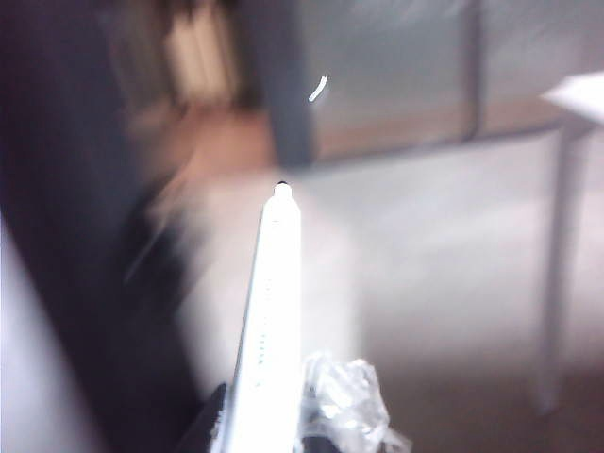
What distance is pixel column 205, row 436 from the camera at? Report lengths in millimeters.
82
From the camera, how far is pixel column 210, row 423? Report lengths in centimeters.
8.5
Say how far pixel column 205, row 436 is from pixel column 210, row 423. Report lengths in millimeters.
4
